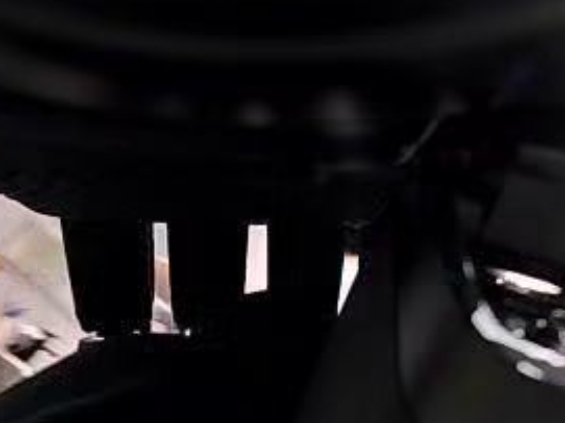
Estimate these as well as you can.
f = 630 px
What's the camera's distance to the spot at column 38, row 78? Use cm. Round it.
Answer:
about 6 centimeters
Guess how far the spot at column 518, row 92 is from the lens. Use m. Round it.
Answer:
about 0.06 meters
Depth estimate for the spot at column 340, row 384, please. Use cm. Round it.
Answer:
about 6 centimeters
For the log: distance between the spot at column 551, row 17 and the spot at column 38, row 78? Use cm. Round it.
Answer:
about 4 centimeters
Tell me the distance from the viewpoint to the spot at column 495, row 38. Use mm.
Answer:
about 54 millimeters
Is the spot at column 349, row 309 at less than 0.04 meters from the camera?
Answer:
no
